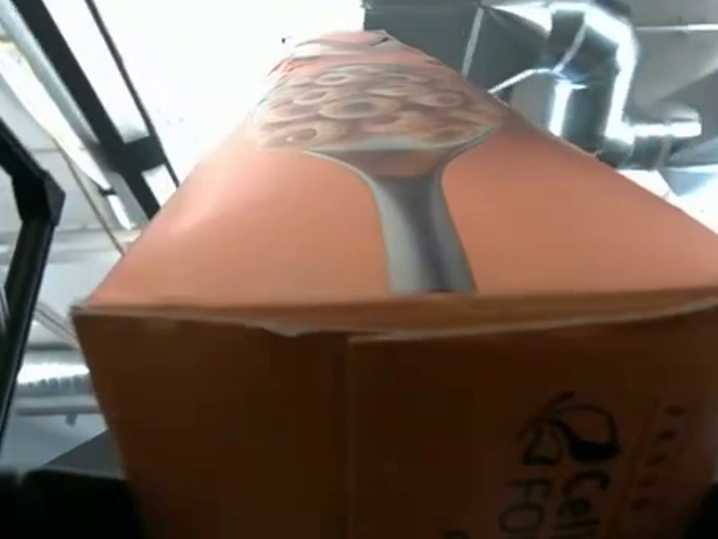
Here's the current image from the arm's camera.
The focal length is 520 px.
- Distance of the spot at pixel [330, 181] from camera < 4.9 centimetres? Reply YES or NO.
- NO
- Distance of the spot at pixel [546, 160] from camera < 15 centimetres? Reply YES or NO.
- YES
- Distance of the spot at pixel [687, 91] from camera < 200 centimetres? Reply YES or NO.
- NO
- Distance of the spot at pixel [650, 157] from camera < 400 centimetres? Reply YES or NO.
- YES
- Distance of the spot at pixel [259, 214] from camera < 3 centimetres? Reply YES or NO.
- NO
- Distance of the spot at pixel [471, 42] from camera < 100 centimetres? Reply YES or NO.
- NO
